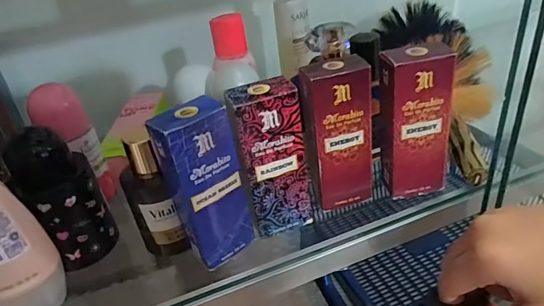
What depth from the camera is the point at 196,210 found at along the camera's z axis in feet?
0.81

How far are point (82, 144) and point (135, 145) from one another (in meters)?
0.09

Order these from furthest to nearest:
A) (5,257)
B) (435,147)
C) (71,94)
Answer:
(71,94) → (435,147) → (5,257)

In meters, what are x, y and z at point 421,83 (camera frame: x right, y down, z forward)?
(0.097, -0.045, 0.261)

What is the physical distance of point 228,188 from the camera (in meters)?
0.26

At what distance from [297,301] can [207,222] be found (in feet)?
0.69

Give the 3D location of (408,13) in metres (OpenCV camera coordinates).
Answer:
(0.169, -0.173, 0.502)

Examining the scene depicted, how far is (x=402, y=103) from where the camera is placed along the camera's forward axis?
0.27 metres

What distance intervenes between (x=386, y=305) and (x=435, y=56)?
0.26 meters

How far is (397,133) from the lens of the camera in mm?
279

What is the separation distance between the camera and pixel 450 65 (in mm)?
257

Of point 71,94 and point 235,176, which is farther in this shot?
point 71,94

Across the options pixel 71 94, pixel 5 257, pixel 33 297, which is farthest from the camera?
pixel 71 94

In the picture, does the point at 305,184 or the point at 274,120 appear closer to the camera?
the point at 274,120

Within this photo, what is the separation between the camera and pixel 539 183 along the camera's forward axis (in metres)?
0.44

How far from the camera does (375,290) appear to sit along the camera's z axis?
0.43 m

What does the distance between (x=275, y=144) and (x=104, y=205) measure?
0.446 ft

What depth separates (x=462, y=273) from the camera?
0.815ft

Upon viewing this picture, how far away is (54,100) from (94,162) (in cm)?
6.0

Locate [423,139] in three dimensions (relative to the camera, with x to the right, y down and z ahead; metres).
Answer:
(0.106, -0.009, 0.283)

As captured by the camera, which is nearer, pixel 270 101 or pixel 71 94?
pixel 270 101

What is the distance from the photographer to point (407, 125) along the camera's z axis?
0.903 ft

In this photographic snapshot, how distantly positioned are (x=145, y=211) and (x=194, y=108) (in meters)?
0.08
